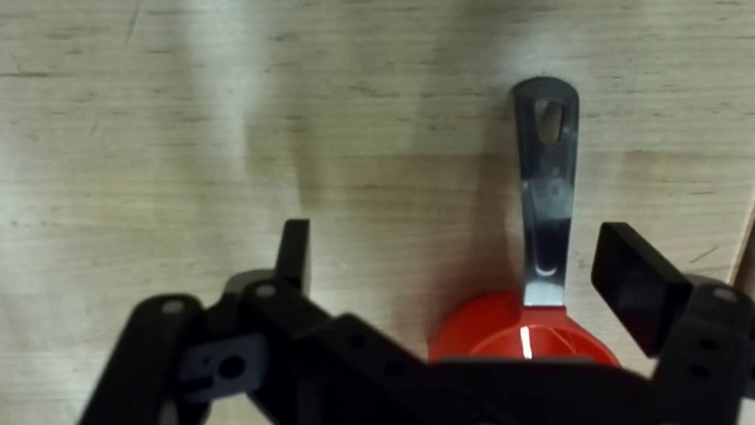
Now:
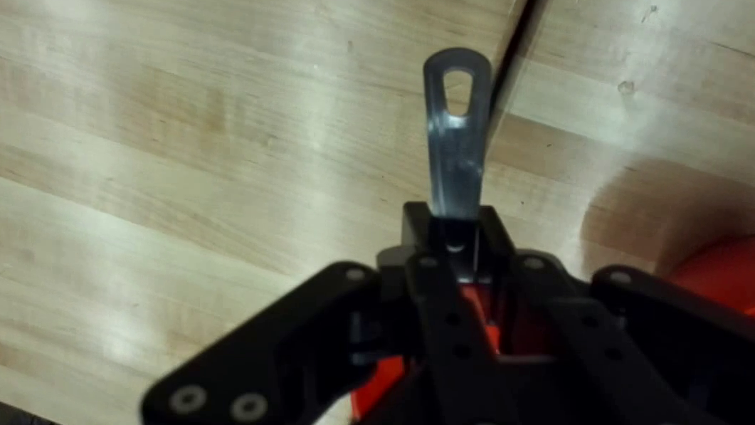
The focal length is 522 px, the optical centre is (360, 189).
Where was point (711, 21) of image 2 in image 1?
out of view
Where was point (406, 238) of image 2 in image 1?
moved
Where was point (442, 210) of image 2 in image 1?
moved
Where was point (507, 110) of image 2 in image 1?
out of view
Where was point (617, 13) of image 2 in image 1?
out of view
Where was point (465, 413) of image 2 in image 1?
on the gripper
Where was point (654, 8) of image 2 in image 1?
out of view
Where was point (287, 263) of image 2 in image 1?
out of view
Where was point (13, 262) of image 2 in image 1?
out of view
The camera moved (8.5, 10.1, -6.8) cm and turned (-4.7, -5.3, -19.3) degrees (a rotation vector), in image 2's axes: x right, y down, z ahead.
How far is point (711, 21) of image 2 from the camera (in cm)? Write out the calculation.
Same point in image 1: out of view, so can't triangulate
Estimated depth ≈ 21.6 cm
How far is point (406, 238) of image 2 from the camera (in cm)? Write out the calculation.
Same point in image 1: it moved, so can't triangulate
Estimated depth ≈ 16.0 cm
